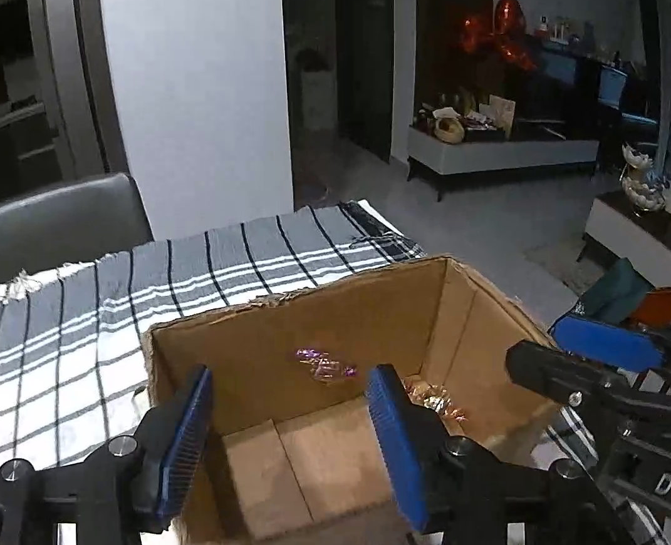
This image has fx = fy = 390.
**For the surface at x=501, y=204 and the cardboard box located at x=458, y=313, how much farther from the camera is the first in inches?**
81.3 in.

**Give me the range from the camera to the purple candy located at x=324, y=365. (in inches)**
11.9 in.

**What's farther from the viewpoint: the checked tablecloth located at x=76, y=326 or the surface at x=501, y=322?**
The checked tablecloth located at x=76, y=326.

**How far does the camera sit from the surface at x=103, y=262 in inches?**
21.0 in.

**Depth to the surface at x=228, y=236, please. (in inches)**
23.6 in.

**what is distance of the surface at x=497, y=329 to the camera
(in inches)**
10.4 in.

